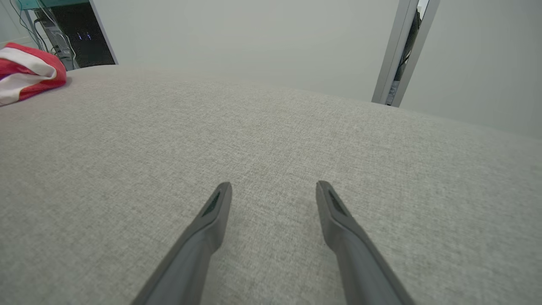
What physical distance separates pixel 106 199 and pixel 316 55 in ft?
1.733

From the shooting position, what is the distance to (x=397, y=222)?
0.351 feet

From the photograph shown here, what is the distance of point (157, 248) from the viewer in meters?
0.097

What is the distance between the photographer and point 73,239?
10.1 centimetres

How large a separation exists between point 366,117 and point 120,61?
3.373 ft

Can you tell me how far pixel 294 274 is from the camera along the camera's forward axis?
88 millimetres

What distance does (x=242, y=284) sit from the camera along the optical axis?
0.279 ft

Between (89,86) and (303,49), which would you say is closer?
(89,86)

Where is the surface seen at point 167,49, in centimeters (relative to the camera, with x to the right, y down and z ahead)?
(-35.0, -40.2, 70.1)

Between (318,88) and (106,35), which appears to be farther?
(106,35)

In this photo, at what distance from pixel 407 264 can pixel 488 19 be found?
0.515 meters

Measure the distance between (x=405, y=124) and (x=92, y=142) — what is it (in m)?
0.273

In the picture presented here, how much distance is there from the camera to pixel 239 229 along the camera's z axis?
0.340 ft

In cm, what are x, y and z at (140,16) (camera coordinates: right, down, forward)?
(-42.6, -49.6, 66.5)

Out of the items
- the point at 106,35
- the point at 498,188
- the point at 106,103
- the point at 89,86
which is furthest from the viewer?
the point at 106,35

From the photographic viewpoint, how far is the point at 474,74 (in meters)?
0.397

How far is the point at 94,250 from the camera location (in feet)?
0.318

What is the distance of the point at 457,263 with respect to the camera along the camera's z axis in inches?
3.57

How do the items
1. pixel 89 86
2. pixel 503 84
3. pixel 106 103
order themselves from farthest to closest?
pixel 503 84 > pixel 89 86 > pixel 106 103

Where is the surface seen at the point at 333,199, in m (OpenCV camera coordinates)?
(0.027, 0.014, 0.092)

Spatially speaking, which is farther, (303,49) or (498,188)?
(303,49)

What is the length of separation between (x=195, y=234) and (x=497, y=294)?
0.410 feet
